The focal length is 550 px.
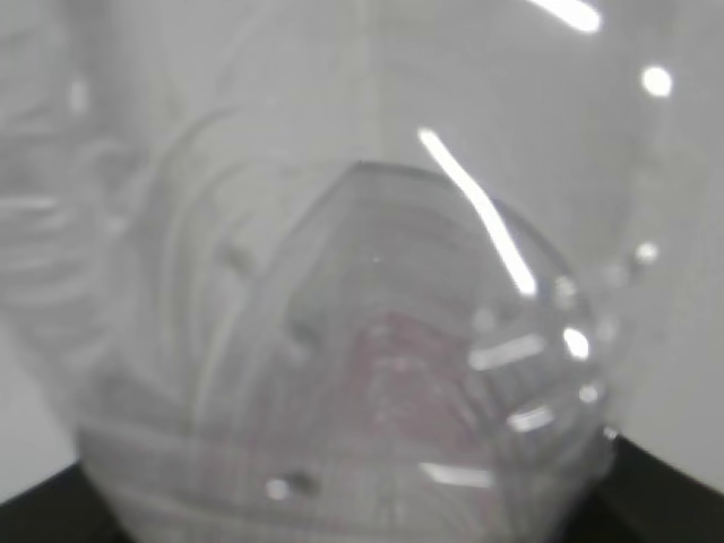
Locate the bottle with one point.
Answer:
(362,317)

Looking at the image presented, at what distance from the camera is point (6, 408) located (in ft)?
1.015

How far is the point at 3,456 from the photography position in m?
0.309

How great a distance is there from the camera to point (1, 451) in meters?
0.308
